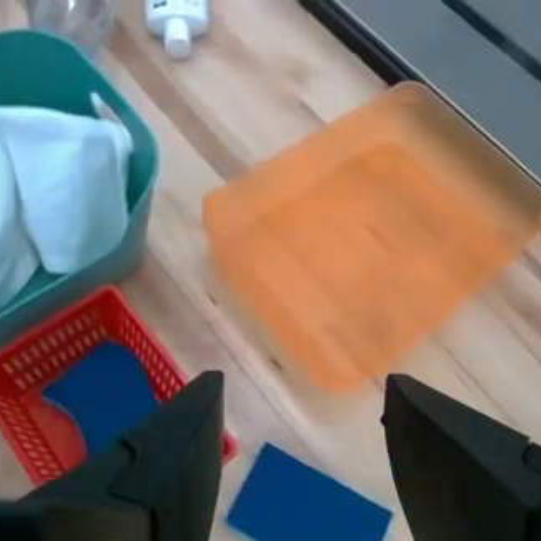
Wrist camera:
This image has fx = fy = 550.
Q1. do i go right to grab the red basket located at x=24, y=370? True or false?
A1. False.

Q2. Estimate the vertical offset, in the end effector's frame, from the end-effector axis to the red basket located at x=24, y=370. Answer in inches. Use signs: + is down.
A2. 5.0

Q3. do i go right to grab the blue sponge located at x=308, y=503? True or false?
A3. True.

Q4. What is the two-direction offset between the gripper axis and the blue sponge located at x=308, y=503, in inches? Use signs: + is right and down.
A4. 1.1, 8.5

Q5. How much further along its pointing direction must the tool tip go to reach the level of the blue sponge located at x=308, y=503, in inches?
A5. 8.5

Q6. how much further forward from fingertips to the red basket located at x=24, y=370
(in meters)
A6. 0.251

